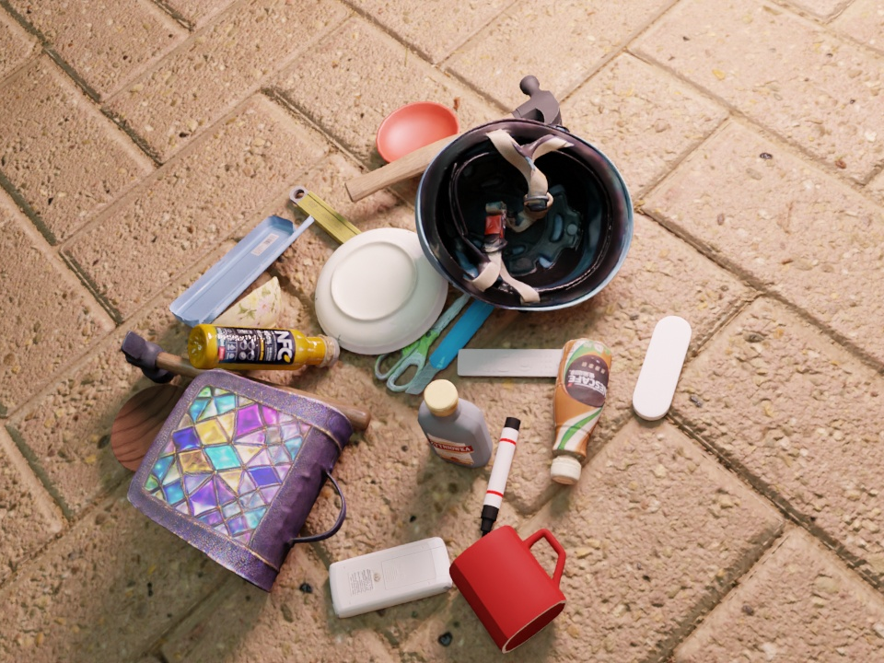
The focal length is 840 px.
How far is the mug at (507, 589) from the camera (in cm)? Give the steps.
Edges: (486, 533), (548, 623)
Real size ≈ 11.5 cm
Size in pixels = √((548 - 486)² + (623 - 533)²) = 109 px
Depth = focal length × real size / size in pixels = 840 × 11.5 / 109 = 88.6 cm
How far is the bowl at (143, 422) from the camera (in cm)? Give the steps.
Edges: (170, 383), (122, 465)
Real size ≈ 12.1 cm
Size in pixels = √((170 - 122)² + (465 - 383)²) = 95 px
Depth = focal length × real size / size in pixels = 840 × 12.1 / 95 = 107.0 cm
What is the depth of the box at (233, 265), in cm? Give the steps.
Edges: (189, 326), (308, 218)
Real size ≈ 21.5 cm
Size in pixels = √((308 - 189)² + (326 - 218)²) = 161 px
Depth = focal length × real size / size in pixels = 840 × 21.5 / 161 = 112.2 cm
